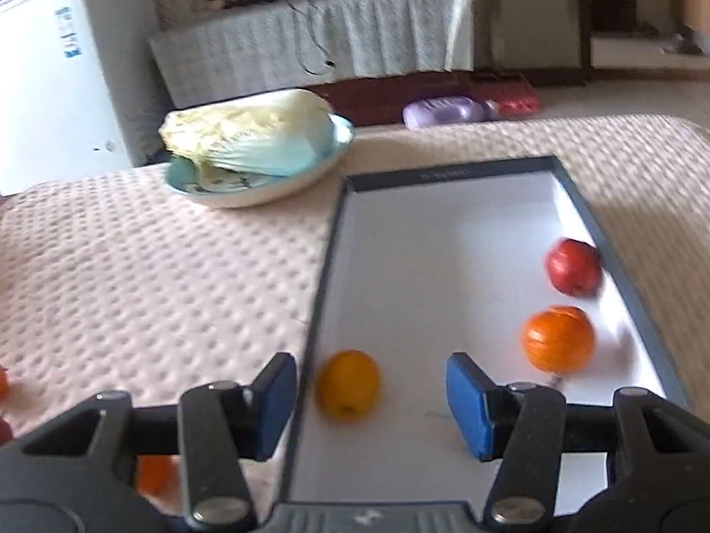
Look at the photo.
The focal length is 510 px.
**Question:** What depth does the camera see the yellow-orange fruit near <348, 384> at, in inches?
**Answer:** 9.4 inches

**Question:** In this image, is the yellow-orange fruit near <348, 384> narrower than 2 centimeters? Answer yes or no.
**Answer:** No

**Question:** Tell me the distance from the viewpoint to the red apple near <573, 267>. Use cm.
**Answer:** 28.8 centimeters

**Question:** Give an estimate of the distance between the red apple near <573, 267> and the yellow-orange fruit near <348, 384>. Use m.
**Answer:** 0.151 meters

